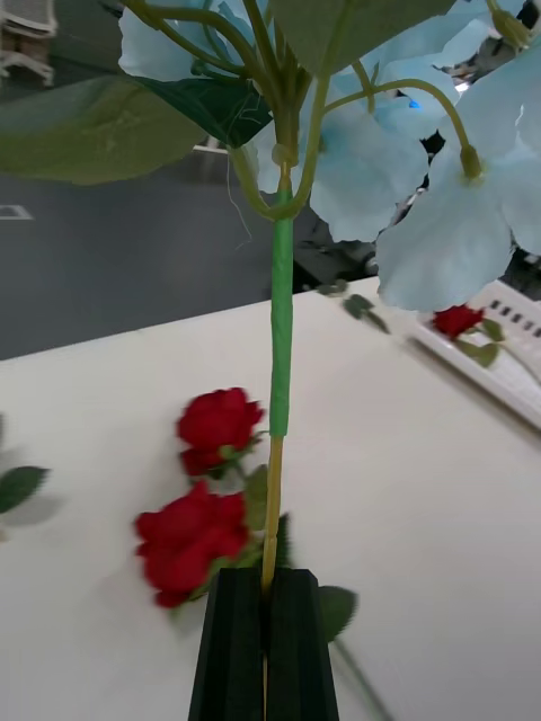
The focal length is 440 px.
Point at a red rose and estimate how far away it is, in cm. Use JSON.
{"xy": [457, 321], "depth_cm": 80.3}
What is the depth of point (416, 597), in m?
0.390
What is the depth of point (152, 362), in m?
0.513
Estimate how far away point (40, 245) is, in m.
2.162
